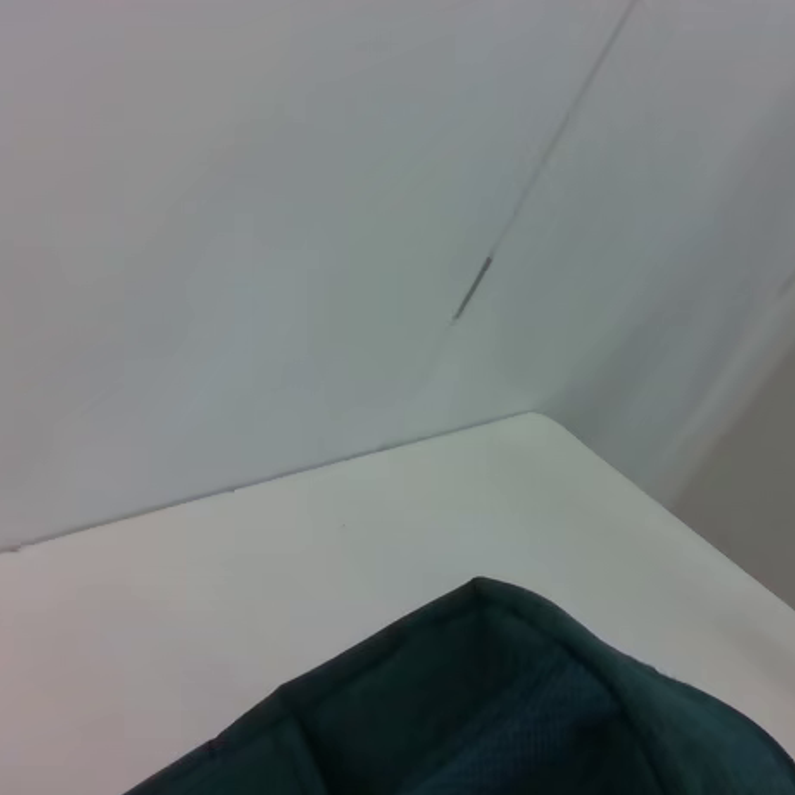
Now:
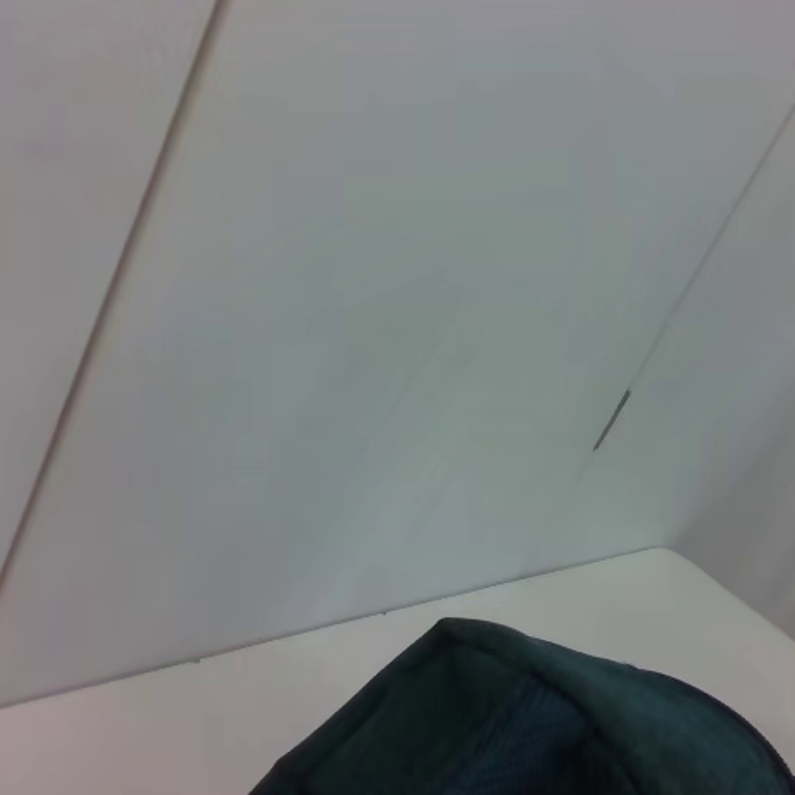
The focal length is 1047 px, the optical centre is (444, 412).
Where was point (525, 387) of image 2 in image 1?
[374, 257]
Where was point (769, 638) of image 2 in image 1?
[635, 500]
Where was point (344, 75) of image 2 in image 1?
out of view
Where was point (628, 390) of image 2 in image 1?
[491, 258]
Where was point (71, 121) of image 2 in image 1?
out of view
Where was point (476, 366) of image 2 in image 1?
[316, 236]
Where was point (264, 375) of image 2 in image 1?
[57, 250]
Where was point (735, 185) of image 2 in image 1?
[601, 38]
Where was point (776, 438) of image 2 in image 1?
[653, 301]
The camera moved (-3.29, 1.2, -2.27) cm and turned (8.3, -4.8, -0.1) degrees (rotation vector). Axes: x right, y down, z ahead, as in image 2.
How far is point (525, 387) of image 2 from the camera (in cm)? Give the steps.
In image 1: (374, 257)
Lens distortion: small
With the camera's turn undone = (374, 257) rotated by (-8.3, 4.8, 0.1) degrees = (462, 410)
Shift in x = 462 - 525 = -63 px
Pixels from centre = 462 - 444 = 18 px
Depth = (focal length * move right - pixels from centre * move ahead) / shift = (1047 * (-3.29) - 18 * (-2.27)) / (-63) = (-3444.63 - (-40.86)) / (-63) = -3403.77 / (-63) = 54.0 cm
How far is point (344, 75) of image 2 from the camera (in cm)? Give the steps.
In image 1: out of view, so can't triangulate
Depth ≈ 34.0 cm
